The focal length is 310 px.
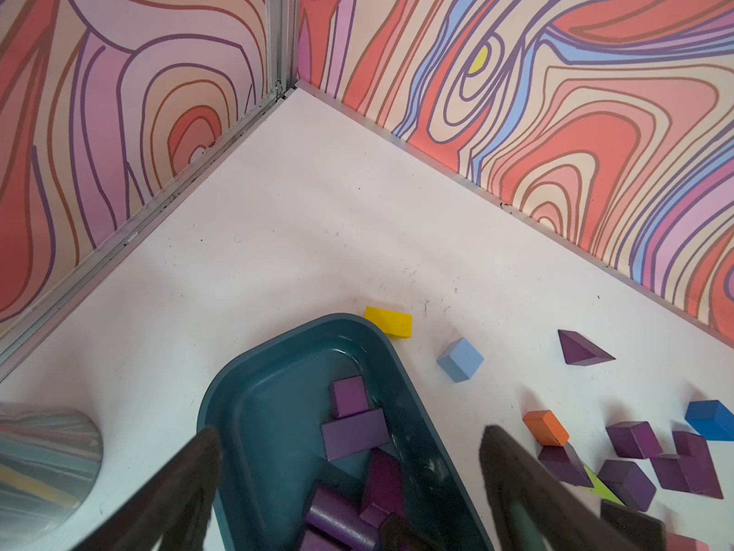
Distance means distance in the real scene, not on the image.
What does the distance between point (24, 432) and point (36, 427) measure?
0.045 feet

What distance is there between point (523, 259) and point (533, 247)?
31 mm

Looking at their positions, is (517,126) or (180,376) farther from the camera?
(517,126)

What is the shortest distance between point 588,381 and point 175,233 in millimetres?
515

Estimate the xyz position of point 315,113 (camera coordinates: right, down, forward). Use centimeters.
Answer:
(-7.9, -22.8, 45.7)

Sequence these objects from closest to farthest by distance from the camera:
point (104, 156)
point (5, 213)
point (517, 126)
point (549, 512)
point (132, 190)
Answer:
point (549, 512), point (5, 213), point (104, 156), point (132, 190), point (517, 126)

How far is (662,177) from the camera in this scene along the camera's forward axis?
0.41 m

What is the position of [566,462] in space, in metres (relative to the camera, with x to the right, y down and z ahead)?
(0.190, 0.168, 0.310)

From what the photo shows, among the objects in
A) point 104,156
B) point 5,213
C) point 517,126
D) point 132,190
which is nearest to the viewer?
point 5,213

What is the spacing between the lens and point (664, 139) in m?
0.38

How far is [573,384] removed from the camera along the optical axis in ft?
1.28

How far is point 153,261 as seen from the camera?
0.31m

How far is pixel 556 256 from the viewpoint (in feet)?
1.54

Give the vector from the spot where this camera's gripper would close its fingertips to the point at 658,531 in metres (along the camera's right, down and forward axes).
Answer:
(0.153, 0.073, 0.071)

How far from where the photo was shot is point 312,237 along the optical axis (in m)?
0.37

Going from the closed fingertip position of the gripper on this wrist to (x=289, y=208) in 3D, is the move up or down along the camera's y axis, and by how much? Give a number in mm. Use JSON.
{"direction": "up", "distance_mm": 127}

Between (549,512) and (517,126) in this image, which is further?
(517,126)

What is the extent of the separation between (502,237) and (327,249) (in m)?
0.26

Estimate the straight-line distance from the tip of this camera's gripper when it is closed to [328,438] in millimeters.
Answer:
207

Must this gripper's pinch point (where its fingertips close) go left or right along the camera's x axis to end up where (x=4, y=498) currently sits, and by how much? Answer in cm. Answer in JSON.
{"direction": "left", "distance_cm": 20.0}

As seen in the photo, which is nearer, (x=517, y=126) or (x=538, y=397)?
(x=538, y=397)

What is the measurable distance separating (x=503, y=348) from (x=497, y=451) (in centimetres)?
32.3

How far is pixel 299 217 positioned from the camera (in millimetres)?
378

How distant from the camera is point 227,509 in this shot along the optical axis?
20.6 cm

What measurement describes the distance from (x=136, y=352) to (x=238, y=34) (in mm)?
378

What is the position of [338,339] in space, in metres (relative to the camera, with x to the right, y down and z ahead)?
(-0.030, 0.061, 0.317)

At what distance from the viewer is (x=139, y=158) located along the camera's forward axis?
33.8cm
